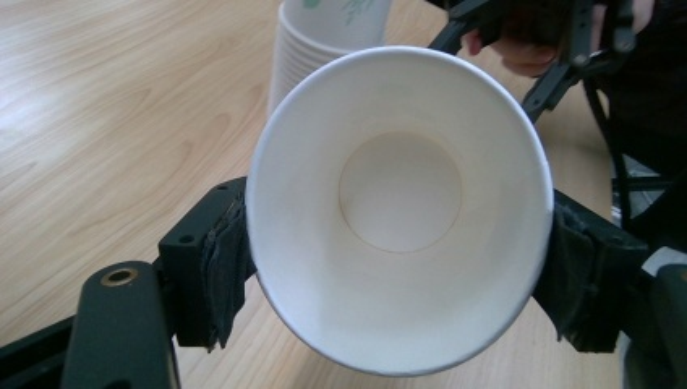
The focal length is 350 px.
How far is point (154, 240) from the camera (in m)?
0.218
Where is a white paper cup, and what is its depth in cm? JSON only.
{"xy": [399, 192], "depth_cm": 12.0}
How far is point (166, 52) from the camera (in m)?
0.318
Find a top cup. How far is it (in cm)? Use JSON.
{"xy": [342, 23], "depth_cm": 20.4}
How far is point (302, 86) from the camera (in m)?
0.083
